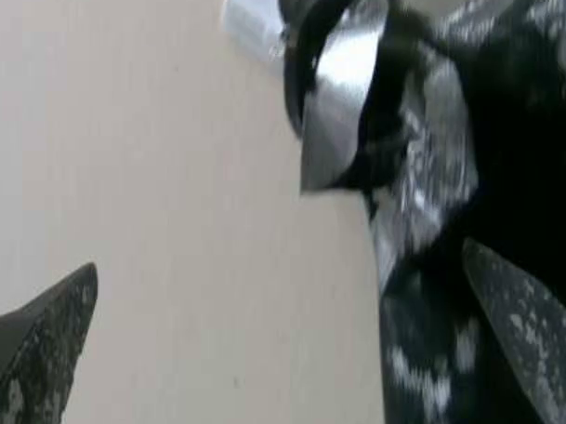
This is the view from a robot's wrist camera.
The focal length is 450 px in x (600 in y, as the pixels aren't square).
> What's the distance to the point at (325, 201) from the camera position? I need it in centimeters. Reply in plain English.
The image puts the point at (325, 201) at a depth of 19.1 cm.
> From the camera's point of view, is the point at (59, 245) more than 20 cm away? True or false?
True.
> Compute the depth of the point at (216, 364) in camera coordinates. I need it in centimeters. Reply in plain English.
The image puts the point at (216, 364) at a depth of 26.3 cm.
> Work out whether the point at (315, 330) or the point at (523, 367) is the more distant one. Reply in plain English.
Between the point at (315, 330) and the point at (523, 367), the greater distance from the camera belongs to the point at (315, 330).
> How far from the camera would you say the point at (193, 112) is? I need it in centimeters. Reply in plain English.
Measured from the camera, the point at (193, 112) is 22.9 cm away.
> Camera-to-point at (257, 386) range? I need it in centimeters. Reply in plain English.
The range from the camera to the point at (257, 386) is 24.5 cm.
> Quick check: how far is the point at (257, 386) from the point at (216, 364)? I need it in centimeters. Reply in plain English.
A string stretched from the point at (257, 386) to the point at (216, 364) would measure 3.2 cm.
